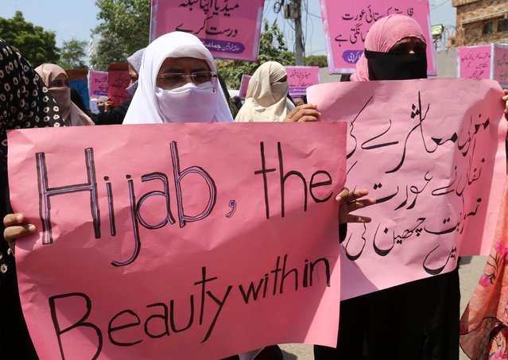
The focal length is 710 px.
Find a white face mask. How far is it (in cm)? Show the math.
Location: (188, 102)
Endpoints: (159, 103), (217, 102)
Size in pixels = √((217 − 159)² + (103 − 102)²) = 58 px
Real size ≈ 13.8 cm
Depth = focal length × real size / size in pixels = 710 × 13.8 / 58 = 168.9 cm
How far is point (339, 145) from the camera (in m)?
1.615
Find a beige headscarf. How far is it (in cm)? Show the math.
Location: (63, 96)
Endpoints: (43, 63), (80, 125)
Size in pixels = √((80 − 43)² + (125 − 63)²) = 72 px
Real size ≈ 30.5 cm
Depth = focal length × real size / size in pixels = 710 × 30.5 / 72 = 300.8 cm
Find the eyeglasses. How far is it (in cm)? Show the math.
Location: (181, 79)
Endpoints: (157, 79), (216, 76)
Size in pixels = √((216 − 157)² + (79 − 76)²) = 59 px
Real size ≈ 14.1 cm
Depth = focal length × real size / size in pixels = 710 × 14.1 / 59 = 169.7 cm
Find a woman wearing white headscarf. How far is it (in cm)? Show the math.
Location: (177, 84)
Endpoints: (161, 36), (191, 121)
Size in pixels = √((191 − 161)² + (121 − 36)²) = 90 px
Real size ≈ 21.8 cm
Depth = focal length × real size / size in pixels = 710 × 21.8 / 90 = 172.0 cm
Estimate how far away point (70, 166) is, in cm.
140.4
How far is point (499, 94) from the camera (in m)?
1.917
